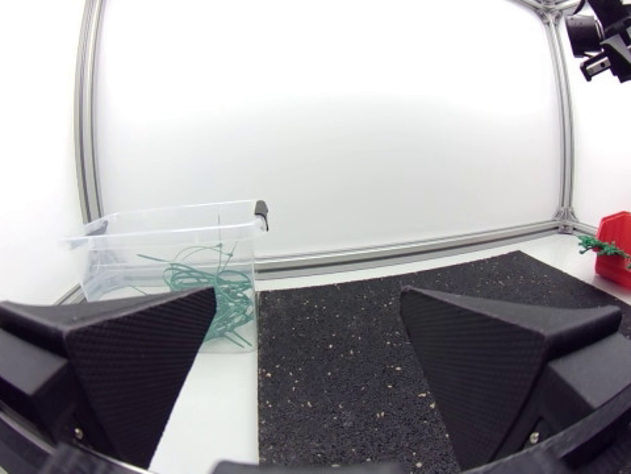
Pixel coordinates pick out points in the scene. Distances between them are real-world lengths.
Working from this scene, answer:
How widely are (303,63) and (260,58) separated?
8.9 cm

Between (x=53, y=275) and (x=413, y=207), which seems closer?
(x=53, y=275)

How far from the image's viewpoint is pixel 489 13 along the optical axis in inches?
22.29

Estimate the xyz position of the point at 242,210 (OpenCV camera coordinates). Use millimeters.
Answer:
(-116, -42, 464)

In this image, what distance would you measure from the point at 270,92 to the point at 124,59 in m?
0.352

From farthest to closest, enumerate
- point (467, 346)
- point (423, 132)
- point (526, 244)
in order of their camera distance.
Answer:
point (526, 244) > point (423, 132) > point (467, 346)

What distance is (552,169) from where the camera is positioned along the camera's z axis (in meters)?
0.722

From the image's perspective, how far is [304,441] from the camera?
0.218 m

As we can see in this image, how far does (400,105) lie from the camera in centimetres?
60.4

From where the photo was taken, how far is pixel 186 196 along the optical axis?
1.908 ft

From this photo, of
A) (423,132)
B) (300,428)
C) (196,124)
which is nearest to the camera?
(300,428)

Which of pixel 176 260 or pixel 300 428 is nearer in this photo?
pixel 300 428

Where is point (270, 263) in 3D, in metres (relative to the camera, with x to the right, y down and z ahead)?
(-0.093, 0.056, 0.605)

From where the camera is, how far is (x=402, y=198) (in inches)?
26.04

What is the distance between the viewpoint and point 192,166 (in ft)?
1.863

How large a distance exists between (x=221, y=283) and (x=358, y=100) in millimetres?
474

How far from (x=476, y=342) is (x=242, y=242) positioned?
27.7 cm

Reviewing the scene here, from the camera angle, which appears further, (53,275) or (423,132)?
(423,132)

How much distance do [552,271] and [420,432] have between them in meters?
0.480

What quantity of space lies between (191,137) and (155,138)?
81mm

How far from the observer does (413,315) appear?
94 millimetres

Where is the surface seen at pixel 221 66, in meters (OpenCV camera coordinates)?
(-0.193, -0.349, 0.521)

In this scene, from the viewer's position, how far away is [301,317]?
431 mm
